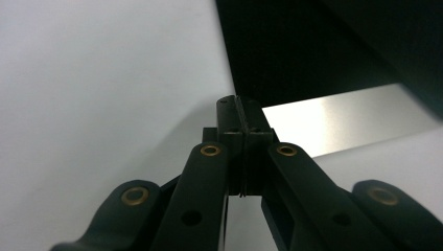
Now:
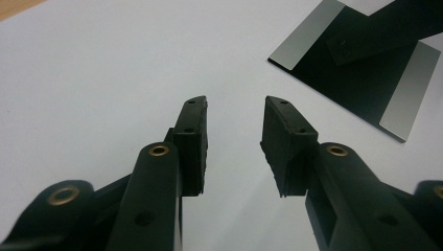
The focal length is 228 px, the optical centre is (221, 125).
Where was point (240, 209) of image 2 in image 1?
hidden
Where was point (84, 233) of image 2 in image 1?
on the gripper
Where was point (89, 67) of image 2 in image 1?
out of view
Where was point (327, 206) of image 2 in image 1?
on the gripper
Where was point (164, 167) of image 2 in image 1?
on the gripper
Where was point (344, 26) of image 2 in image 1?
out of view
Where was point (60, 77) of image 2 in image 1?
out of view
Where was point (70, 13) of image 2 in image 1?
out of view
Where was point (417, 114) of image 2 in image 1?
out of view
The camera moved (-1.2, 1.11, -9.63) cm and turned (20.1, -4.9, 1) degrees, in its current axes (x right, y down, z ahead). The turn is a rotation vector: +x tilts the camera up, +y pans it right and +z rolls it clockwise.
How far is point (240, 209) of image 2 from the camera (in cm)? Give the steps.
In image 1: hidden, so can't triangulate
Depth by eye ≈ 17.7 cm
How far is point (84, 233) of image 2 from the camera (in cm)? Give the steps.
In image 1: it moves with the camera, so can't triangulate
Depth by eye ≈ 5.4 cm
